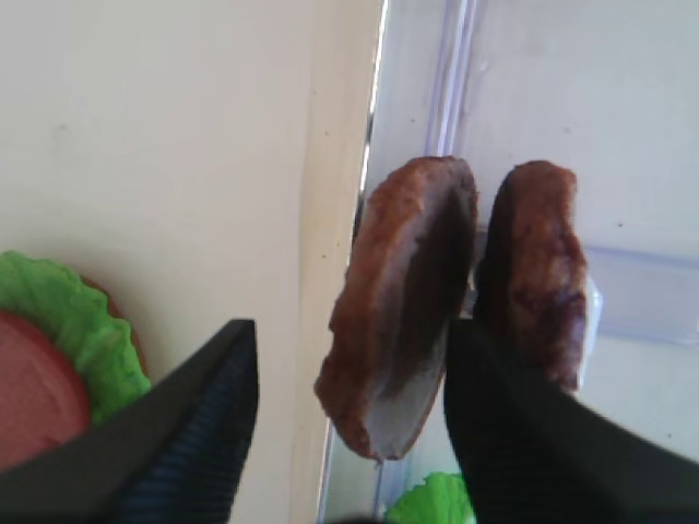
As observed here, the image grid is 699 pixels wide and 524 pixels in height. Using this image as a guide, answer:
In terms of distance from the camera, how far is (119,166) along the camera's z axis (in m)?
0.219

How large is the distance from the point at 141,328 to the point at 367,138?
0.419 feet

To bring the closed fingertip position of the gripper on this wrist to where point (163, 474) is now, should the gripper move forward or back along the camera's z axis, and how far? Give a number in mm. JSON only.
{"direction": "back", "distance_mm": 54}

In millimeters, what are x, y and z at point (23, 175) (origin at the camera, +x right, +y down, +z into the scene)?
(-138, -29, 226)

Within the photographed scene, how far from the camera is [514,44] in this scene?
187 millimetres

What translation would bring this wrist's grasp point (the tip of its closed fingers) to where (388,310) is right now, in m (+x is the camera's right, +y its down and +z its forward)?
(0.009, -0.018, 0.005)

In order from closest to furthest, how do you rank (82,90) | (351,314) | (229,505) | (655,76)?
(229,505)
(351,314)
(655,76)
(82,90)

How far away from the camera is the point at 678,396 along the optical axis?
20.3 cm

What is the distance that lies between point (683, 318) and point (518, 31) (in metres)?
0.120

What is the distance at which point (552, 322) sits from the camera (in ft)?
0.361

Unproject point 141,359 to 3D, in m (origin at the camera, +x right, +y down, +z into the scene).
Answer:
(-0.087, 0.047, 0.221)

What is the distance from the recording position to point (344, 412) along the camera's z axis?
125 millimetres

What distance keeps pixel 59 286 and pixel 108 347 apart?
1.21 inches

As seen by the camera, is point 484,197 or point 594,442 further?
point 484,197

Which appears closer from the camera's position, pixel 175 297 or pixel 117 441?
pixel 117 441

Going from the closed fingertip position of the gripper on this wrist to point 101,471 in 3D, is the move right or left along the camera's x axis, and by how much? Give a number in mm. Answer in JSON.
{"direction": "left", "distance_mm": 29}

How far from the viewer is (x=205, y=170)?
0.214 meters

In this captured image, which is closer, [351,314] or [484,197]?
[351,314]

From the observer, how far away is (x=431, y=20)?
190 millimetres

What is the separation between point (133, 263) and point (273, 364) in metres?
0.073

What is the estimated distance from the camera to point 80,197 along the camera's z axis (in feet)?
0.735

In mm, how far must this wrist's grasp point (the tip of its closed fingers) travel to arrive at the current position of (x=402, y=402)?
32

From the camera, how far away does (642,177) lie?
18.9 centimetres

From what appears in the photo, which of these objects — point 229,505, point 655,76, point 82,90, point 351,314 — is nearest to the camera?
point 229,505

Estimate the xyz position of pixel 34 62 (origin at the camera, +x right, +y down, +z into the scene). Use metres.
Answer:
(-0.127, -0.073, 0.215)

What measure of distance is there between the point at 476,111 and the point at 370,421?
0.119 meters

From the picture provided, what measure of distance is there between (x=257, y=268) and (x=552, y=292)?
0.135 meters
